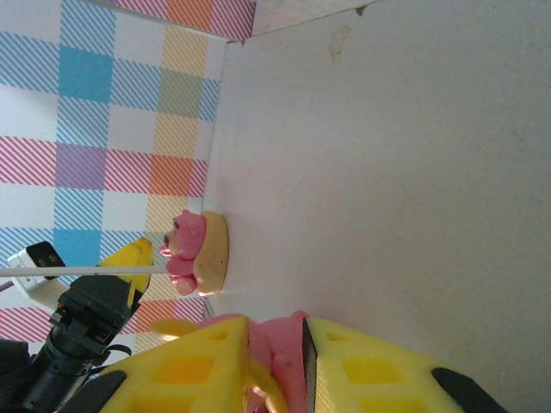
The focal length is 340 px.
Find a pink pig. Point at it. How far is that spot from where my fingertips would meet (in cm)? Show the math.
Where the fingertips would meet: pixel (276, 335), depth ≈ 9.3 cm
Pink pig: pixel (184, 241), depth ≈ 22.9 cm
Forward = object depth - fingertip depth = 22.9 - 9.3 = 13.6 cm
Right of the fingertips ≈ -6.0 cm
Down from the fingertips ≈ -1.2 cm
Total distance = sqrt(forward^2 + right^2 + down^2) = sqrt(13.6^2 + (-6.0)^2 + (-1.2)^2) = 14.9 cm
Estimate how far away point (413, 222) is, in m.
0.095
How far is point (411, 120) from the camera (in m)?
0.097
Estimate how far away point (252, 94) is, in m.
0.211
